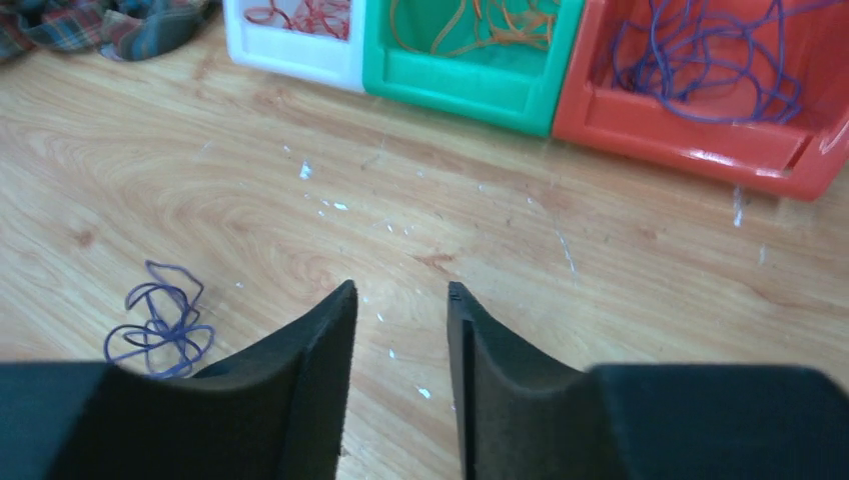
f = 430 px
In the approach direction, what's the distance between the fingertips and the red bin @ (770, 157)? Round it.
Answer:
Still 7 cm.
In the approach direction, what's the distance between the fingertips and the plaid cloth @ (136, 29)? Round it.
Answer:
Still 31 cm.
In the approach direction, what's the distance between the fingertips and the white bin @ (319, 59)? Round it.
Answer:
Still 19 cm.
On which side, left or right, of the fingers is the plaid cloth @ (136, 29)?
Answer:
Left, that's it.
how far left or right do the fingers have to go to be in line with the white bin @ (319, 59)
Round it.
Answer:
6 cm left, more or less.
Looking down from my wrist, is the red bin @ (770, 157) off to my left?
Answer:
nope
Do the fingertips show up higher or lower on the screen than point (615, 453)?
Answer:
The fingertips are higher in the picture.
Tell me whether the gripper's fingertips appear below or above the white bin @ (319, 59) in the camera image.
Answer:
The gripper's fingertips appear below the white bin @ (319, 59) in the camera image.
